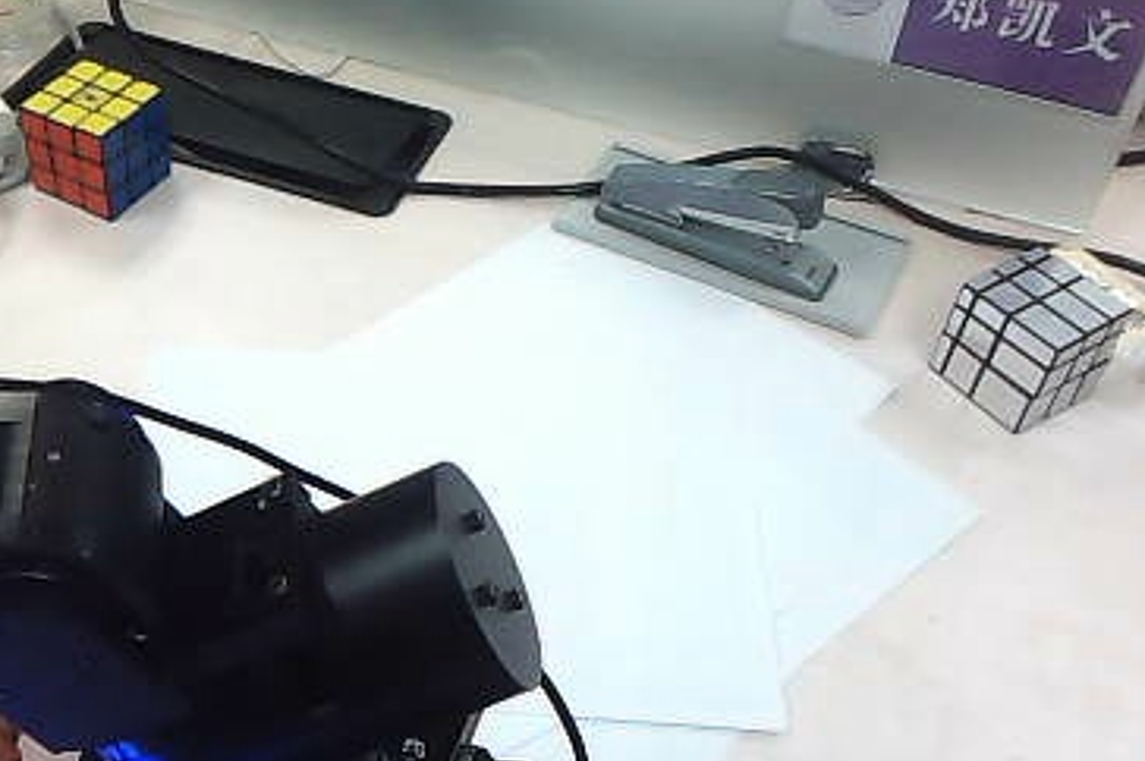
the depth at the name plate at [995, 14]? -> Approximately 753 mm.
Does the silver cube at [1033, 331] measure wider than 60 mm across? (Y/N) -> Y.
